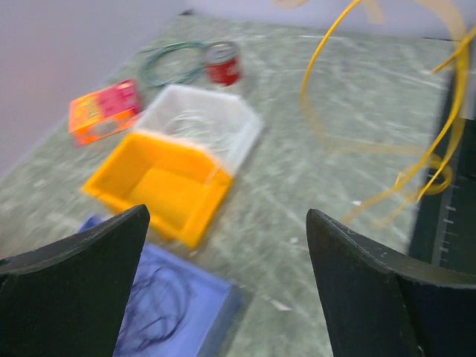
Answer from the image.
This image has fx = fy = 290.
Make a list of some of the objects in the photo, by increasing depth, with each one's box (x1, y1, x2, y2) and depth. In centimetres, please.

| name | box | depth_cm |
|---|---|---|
| blue plastic bin | [114, 243, 241, 357] | 37.1 |
| black cable | [114, 251, 192, 357] | 37.6 |
| yellow plastic bin | [83, 132, 232, 249] | 48.2 |
| red tin can | [205, 42, 242, 87] | 50.1 |
| white plastic bin | [134, 85, 263, 176] | 53.5 |
| red and orange box | [68, 80, 140, 145] | 57.2 |
| green cable coil | [139, 42, 207, 88] | 69.3 |

